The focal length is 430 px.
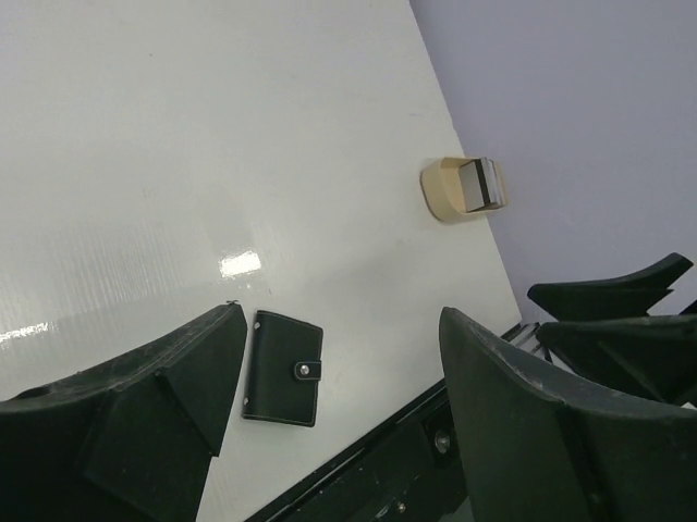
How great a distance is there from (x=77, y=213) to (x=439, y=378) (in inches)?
18.92

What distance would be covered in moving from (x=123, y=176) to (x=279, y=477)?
0.319m

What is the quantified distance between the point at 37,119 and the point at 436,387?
541 mm

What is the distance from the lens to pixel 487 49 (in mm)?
790

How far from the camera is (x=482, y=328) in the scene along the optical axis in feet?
0.376

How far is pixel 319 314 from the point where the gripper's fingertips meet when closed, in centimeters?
34.8

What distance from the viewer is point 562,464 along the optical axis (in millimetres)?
60

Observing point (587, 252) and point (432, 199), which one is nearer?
point (432, 199)

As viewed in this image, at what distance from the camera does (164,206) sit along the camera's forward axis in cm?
40.4

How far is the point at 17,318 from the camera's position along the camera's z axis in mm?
308

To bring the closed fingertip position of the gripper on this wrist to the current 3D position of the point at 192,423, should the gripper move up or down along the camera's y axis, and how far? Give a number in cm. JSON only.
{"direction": "down", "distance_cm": 2.2}

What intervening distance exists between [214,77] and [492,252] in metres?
0.562

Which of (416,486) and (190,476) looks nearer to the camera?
(190,476)

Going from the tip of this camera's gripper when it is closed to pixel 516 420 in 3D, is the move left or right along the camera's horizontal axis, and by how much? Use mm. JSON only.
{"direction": "right", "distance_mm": 34}

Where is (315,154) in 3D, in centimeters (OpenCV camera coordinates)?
(-4.9, -14.4, 55.6)

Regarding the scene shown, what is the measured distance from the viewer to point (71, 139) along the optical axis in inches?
14.33

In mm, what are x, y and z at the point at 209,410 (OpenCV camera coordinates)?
(-39, 39, 114)

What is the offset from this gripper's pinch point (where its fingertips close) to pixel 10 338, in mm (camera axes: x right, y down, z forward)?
(-241, 37, 153)

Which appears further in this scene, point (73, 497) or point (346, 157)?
point (346, 157)

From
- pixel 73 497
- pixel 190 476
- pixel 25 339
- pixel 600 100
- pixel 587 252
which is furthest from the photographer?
pixel 587 252

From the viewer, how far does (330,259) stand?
52.7 cm

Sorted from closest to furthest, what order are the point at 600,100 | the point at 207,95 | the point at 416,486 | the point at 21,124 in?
the point at 21,124 → the point at 207,95 → the point at 416,486 → the point at 600,100

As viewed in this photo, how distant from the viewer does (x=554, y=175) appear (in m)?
0.754

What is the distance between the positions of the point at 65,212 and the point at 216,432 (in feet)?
1.030

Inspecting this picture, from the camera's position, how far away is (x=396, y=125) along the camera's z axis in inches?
27.56

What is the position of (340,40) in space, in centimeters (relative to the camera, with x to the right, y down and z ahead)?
(-2.0, -34.9, 65.8)

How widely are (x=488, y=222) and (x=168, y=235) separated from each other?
629 millimetres
